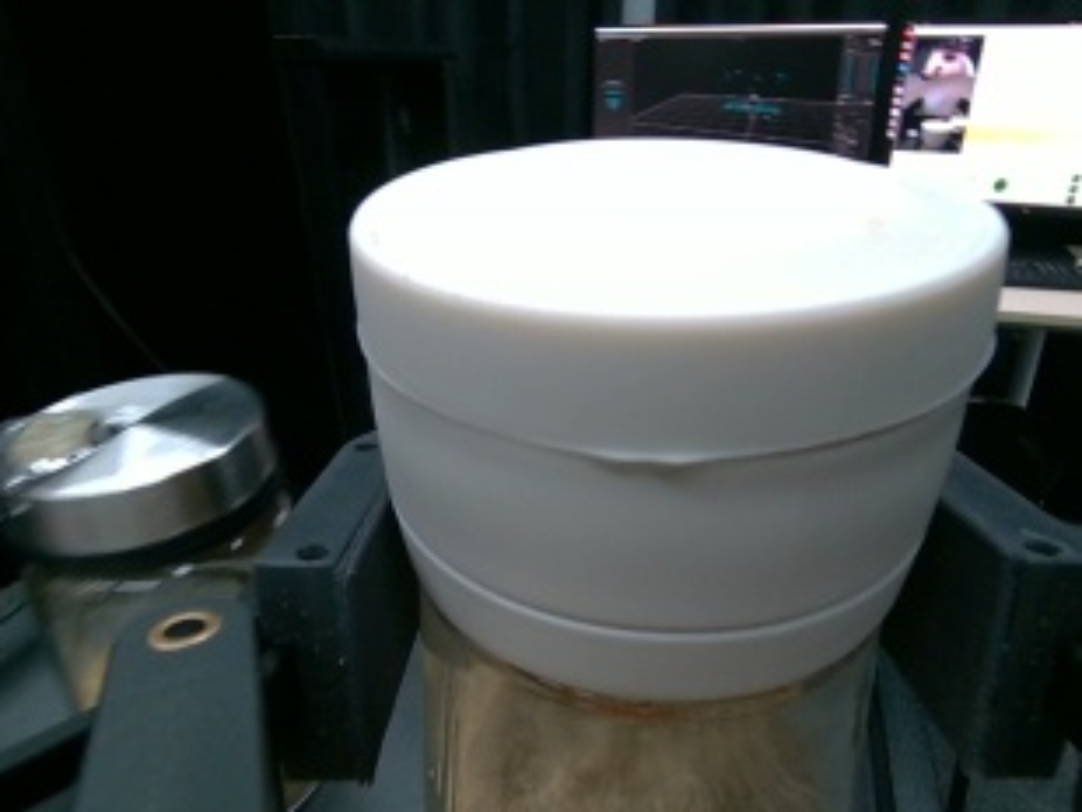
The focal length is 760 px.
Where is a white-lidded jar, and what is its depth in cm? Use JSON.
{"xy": [677, 320], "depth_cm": 5.1}
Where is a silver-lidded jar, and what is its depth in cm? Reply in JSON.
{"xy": [131, 477], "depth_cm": 20.8}
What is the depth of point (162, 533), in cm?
21.3
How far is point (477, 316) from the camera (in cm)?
5.4
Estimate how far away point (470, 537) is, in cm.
6.5
